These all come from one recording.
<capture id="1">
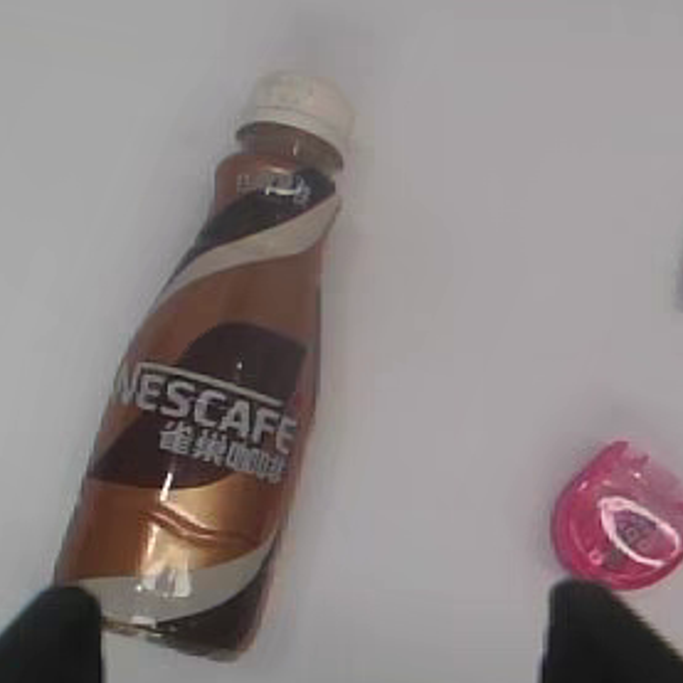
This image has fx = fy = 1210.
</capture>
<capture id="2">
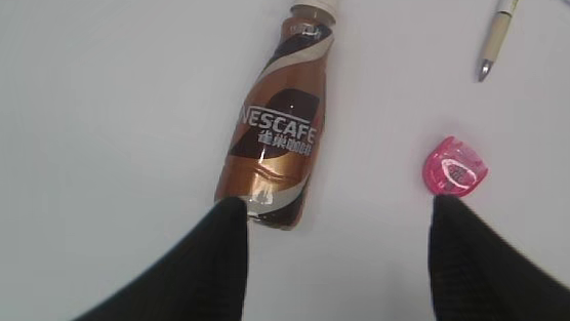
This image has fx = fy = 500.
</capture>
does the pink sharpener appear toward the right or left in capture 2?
Right.
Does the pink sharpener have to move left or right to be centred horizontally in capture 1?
Left.
